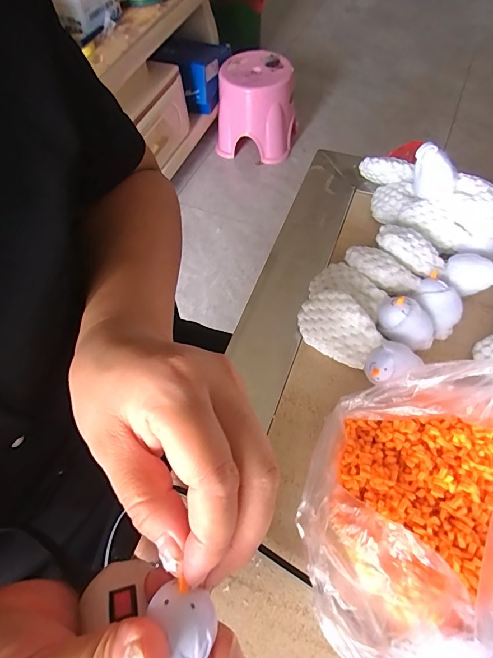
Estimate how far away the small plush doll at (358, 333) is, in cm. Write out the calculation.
Edge pixels: (308, 298), (397, 376)
Physical size ≈ 8.1 cm
Apparent size = √((397 - 308)² + (376 - 298)²) = 118 px
Focal length ≈ 390 px
Depth = focal length × physical size / apparent size = 390 × 8.1 / 118 = 26.8 cm
